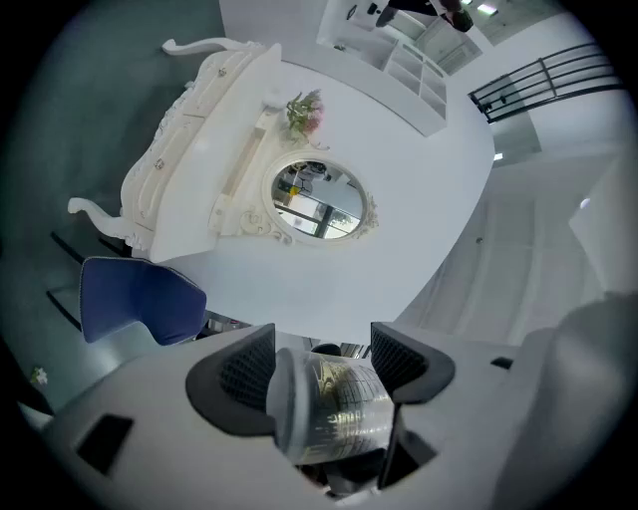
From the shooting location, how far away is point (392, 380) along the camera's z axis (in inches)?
2.44

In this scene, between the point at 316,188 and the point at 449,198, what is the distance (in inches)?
47.71

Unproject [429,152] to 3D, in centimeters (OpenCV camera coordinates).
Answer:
(92.9, -85.4, 97.8)

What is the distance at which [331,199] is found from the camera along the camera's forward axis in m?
0.85

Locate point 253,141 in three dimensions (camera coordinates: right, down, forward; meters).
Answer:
(-0.336, -0.559, 0.620)

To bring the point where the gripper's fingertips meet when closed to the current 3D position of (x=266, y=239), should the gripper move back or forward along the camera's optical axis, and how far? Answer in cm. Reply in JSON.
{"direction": "forward", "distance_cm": 65.3}

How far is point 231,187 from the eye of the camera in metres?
0.62

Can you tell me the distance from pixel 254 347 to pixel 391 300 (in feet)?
3.85

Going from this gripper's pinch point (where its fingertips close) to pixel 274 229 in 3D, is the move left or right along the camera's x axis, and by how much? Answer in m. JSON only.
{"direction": "left", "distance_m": 0.245}

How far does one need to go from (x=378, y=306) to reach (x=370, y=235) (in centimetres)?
52.7

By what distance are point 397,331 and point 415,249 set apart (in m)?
1.16

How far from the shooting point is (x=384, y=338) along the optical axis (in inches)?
2.88

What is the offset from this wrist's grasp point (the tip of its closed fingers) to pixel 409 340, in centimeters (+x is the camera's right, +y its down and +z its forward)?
(3.4, -1.2, -5.1)

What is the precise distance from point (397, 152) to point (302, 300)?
1.20 metres

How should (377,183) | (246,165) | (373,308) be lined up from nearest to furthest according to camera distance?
1. (246,165)
2. (377,183)
3. (373,308)

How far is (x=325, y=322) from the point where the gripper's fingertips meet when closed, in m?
0.94

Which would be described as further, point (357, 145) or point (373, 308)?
point (373, 308)

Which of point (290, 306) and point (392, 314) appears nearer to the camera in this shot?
point (290, 306)

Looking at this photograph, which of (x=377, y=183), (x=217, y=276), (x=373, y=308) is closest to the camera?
(x=217, y=276)

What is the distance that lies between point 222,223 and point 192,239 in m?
0.14

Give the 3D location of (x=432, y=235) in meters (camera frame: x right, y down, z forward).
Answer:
(0.903, -0.137, 1.050)

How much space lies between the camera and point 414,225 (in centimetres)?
98.0

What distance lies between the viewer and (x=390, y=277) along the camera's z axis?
3.258 ft

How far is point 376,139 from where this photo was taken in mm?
841

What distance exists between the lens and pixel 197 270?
719 mm

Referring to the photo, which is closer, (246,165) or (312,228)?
(246,165)

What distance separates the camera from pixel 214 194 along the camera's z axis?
1.804 feet
